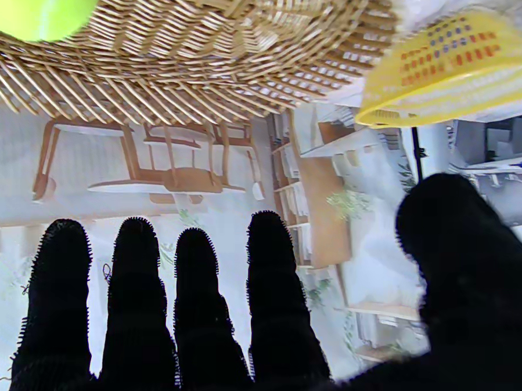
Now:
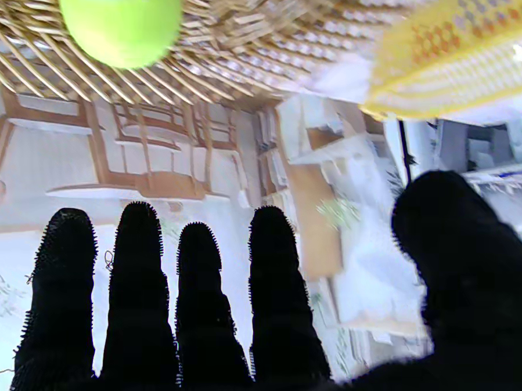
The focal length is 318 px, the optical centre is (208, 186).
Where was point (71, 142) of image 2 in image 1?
[107, 143]
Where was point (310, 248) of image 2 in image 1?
[319, 236]
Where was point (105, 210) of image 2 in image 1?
[137, 203]
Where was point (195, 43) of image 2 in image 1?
[219, 77]
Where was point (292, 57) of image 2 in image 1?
[294, 89]
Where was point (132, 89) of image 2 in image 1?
[170, 113]
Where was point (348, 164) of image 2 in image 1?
[358, 157]
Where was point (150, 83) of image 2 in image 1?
[183, 109]
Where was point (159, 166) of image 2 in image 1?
[181, 163]
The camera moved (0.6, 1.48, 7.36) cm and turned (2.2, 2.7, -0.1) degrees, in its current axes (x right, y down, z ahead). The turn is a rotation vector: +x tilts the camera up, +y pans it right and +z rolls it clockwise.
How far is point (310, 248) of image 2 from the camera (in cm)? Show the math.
In image 1: (319, 236)
Lens distortion: small
Corrected for the turn = (319, 236) rotated by (-2.2, -2.7, 0.1) degrees = (303, 248)
Shift in x = 303 - 310 = -7 px, too small to triangulate
Depth ~ 91.8 cm
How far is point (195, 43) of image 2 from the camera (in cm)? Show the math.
In image 1: (219, 77)
Lens distortion: small
Corrected for the turn = (219, 77) rotated by (-2.2, -2.7, 0.1) degrees = (204, 91)
Shift in y = 91 - 43 = 48 px
Pixels from centre = 91 - 186 = -95 px
Depth = (focal length * move down - pixels from centre * move ahead) / shift = (318 * 1.48 - (-95) * 7.36) / 48 = (470.64 - (-699.2)) / 48 = 1169.84 / 48 = 24.4 cm
